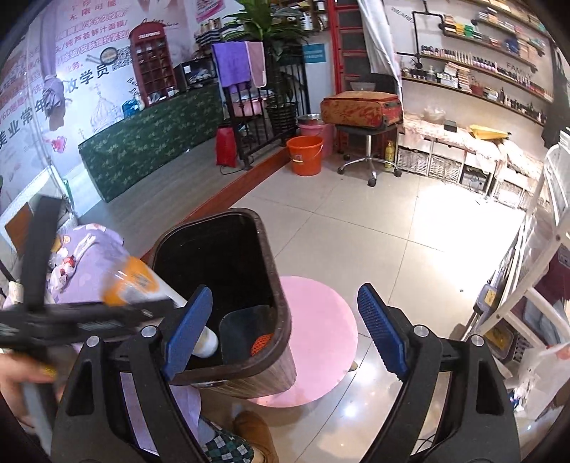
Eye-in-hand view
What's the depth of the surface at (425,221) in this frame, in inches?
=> The surface at (425,221) sits about 44 in away.
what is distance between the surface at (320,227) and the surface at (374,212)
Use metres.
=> I get 0.35 m.
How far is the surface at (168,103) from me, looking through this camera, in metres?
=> Somewhere near 1.95 m.
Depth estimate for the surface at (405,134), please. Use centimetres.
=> It's roughly 134 cm from the lens.
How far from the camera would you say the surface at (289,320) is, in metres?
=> That's 0.22 m.
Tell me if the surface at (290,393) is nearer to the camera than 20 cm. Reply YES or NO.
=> NO
